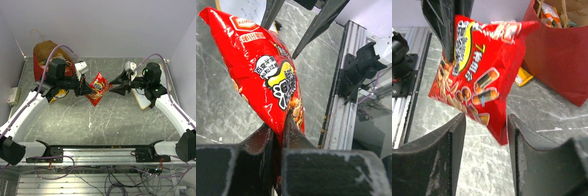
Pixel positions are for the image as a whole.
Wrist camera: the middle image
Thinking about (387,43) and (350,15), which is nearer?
(387,43)

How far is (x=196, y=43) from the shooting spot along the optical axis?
448 mm

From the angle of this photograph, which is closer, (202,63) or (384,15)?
(202,63)

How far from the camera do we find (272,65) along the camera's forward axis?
0.104 meters

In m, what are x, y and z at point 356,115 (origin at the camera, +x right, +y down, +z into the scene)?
(0.227, 0.065, 0.591)

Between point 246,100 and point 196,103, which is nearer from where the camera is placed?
point 246,100

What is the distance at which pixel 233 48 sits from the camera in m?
0.098

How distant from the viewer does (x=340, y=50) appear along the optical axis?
0.640m

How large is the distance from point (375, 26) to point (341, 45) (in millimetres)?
201

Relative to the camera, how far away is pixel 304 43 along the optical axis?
0.570 feet

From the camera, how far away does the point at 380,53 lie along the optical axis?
44.0 cm

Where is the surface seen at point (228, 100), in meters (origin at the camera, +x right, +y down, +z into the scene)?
(-0.176, 0.006, 0.425)

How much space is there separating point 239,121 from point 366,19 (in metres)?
0.667

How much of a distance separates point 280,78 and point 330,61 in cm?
52.2

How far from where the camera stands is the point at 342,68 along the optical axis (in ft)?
1.941

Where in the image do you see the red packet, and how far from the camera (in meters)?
[260, 78], 0.101 meters

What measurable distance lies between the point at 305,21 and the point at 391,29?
1.268 feet

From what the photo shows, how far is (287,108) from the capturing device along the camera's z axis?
0.368 feet
